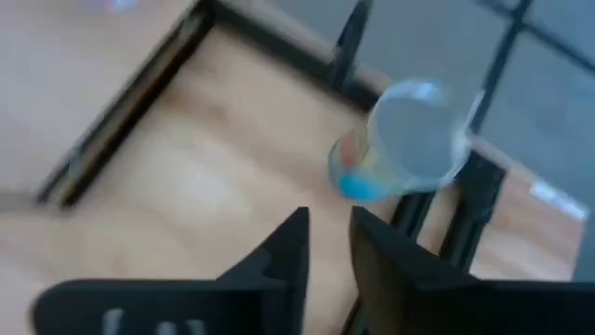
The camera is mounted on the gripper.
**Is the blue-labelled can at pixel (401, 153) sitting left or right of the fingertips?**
Right

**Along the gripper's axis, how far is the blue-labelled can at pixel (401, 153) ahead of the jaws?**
3.4 inches

